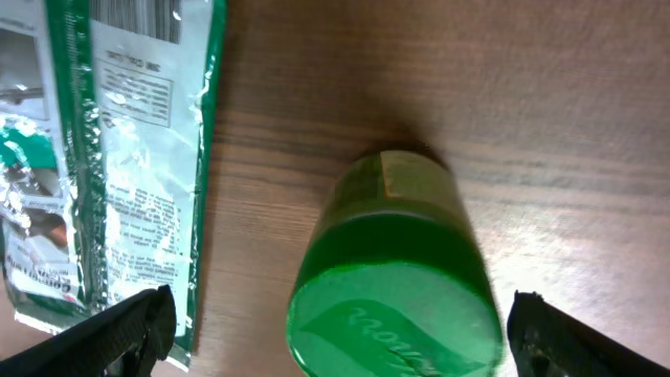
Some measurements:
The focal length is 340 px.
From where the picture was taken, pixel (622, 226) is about 15.9 cm away.
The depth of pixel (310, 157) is 16.9 cm.
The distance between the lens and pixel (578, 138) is 14.5 cm.
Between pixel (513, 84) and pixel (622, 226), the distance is 8.9 cm.
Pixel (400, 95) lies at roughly 14.9 cm from the camera.
